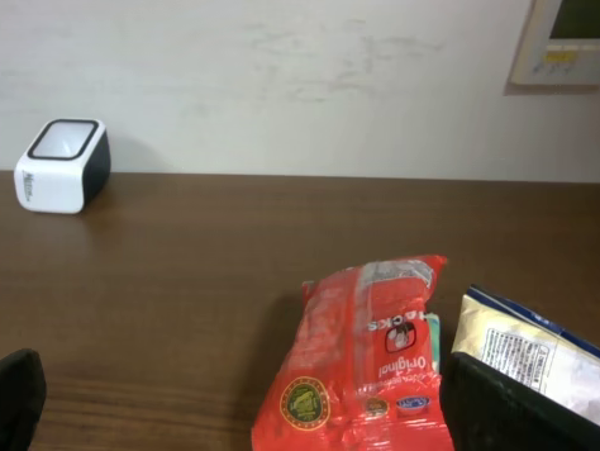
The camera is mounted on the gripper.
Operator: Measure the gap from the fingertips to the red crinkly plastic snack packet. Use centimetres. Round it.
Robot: 13
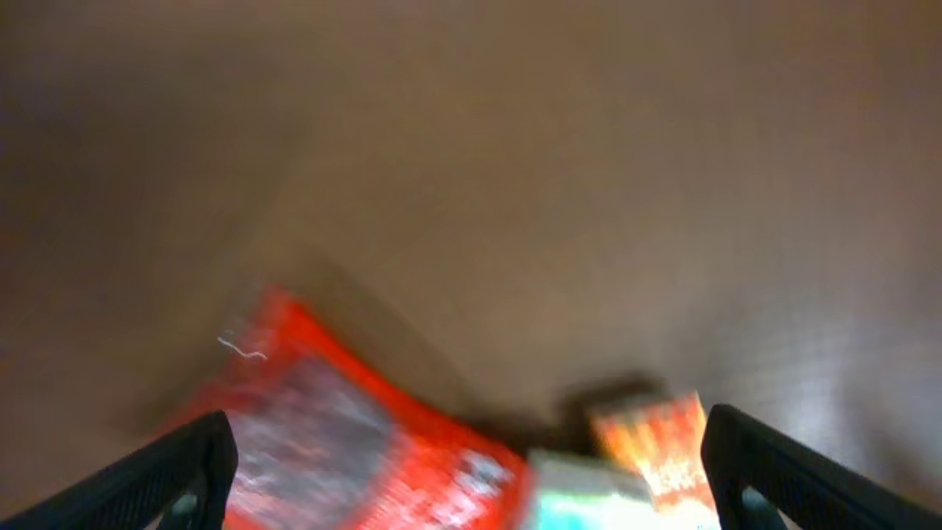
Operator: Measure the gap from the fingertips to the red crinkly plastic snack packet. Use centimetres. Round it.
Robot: 18
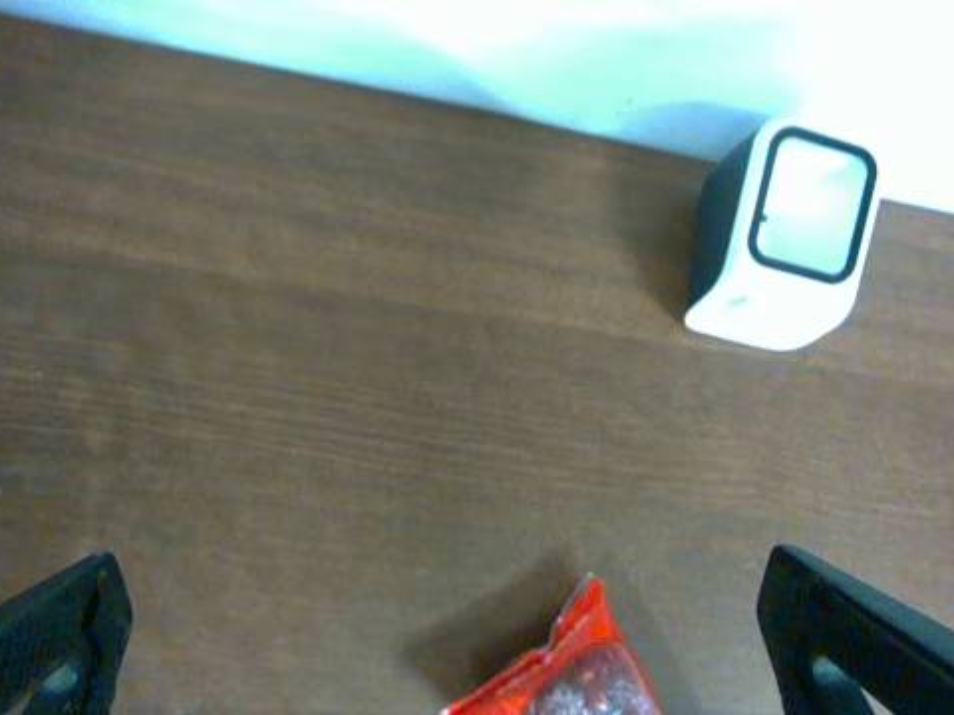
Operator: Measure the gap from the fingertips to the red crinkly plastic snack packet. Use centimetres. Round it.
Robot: 28
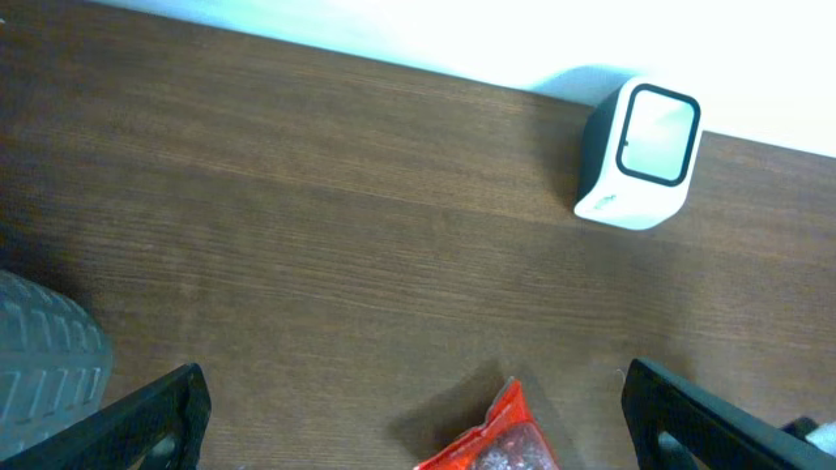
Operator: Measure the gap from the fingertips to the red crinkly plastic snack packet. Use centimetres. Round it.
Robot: 28
